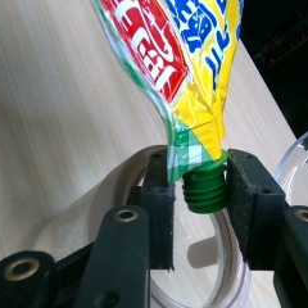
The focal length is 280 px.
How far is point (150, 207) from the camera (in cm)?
7.6
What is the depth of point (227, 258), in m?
0.135
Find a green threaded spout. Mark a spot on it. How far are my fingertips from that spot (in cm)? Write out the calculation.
Where the fingertips would meet: at (198, 170), depth ~ 11.2 cm
Green threaded spout: at (207, 189), depth ~ 9.2 cm
Ahead = object depth - fingertip depth = 9.2 - 11.2 = -2.0 cm
Right of the fingertips ~ 0.1 cm
Down from the fingertips ~ 0.5 cm
Distance = sqrt(ahead**2 + right**2 + down**2) = sqrt((-2.0)**2 + 0.1**2 + 0.5**2) = 2.1 cm
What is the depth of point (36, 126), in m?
0.198
